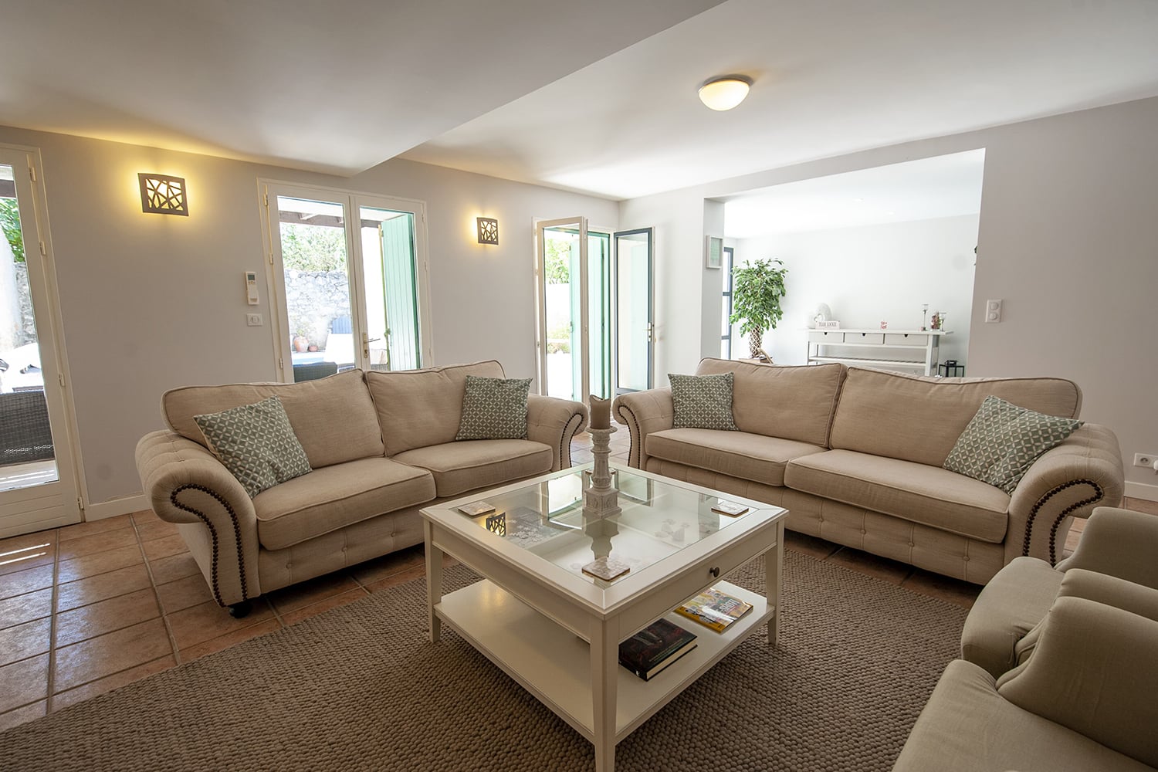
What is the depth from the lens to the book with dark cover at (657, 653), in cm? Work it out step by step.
Edges: (625, 668), (682, 628)
True size parallel to the image plane ~ 21.6 cm
Apparent size = sqrt((682 - 625)**2 + (668 - 628)**2) = 70 px
Focal length ~ 530 px
Distance from the camera = focal length * true size / apparent size = 530 * 21.6 / 70 = 163.5 cm
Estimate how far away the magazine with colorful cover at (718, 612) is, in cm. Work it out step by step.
Edges: (674, 610), (752, 607)
True size parallel to the image plane ~ 27.6 cm
Apparent size = sqrt((752 - 674)**2 + (610 - 607)**2) = 78 px
Distance from the camera = focal length * true size / apparent size = 530 * 27.6 / 78 = 187.5 cm
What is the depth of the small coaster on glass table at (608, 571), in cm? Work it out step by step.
Edges: (585, 564), (625, 574)
True size parallel to the image plane ~ 11.9 cm
Apparent size = sqrt((625 - 585)**2 + (574 - 564)**2) = 41 px
Distance from the camera = focal length * true size / apparent size = 530 * 11.9 / 41 = 153.8 cm
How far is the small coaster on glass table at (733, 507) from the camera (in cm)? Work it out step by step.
Edges: (714, 505), (746, 513)
True size parallel to the image plane ~ 12.3 cm
Apparent size = sqrt((746 - 714)**2 + (513 - 505)**2) = 33 px
Distance from the camera = focal length * true size / apparent size = 530 * 12.3 / 33 = 197.5 cm
